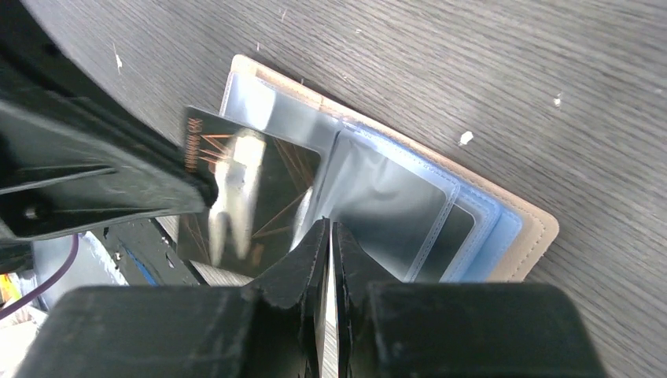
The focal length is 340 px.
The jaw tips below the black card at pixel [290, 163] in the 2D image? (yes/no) yes
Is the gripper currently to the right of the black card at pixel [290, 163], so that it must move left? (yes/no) yes
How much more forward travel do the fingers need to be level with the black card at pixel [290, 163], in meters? 0.012
